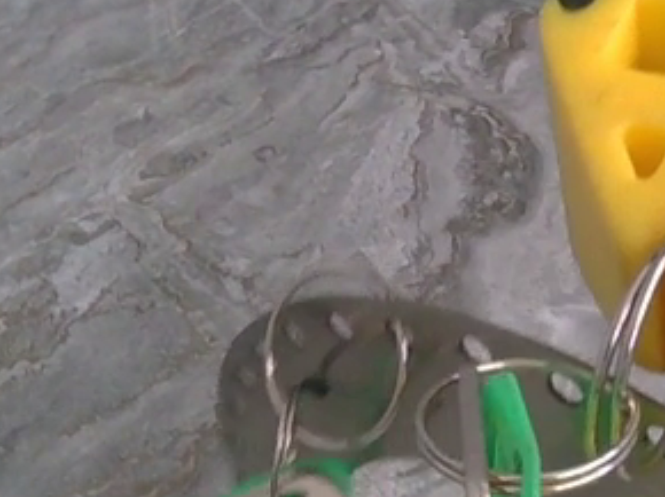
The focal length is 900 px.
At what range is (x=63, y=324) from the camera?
447 millimetres

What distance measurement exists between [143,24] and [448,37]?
203 millimetres

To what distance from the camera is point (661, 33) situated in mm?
91

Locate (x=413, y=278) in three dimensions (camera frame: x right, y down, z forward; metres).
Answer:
(0.042, 0.015, 0.462)

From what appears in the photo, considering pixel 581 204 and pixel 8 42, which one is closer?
pixel 581 204

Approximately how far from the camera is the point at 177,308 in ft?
1.48

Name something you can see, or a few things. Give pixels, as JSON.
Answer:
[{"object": "keyring", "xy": [624, 351]}]

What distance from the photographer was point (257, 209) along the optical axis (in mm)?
498

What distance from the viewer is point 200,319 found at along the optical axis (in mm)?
447

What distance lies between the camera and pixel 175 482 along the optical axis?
386 mm

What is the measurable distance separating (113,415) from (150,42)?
28.7cm

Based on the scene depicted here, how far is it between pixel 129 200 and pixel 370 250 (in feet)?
0.44

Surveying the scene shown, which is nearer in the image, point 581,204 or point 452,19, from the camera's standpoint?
point 581,204

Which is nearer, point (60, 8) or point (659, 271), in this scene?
point (659, 271)

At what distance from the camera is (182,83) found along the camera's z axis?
0.58m

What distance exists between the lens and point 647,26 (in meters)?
0.09

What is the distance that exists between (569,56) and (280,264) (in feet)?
1.26

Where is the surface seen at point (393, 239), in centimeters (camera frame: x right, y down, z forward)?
(3.3, -0.5, 48.1)
